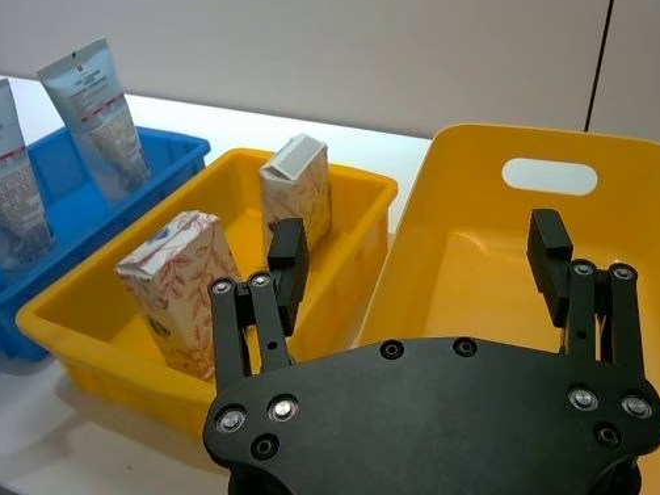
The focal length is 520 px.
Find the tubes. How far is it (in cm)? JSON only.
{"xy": [93, 108], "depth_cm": 45.1}
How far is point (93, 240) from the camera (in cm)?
40.7
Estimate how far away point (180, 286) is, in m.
0.332
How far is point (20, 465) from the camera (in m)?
0.326
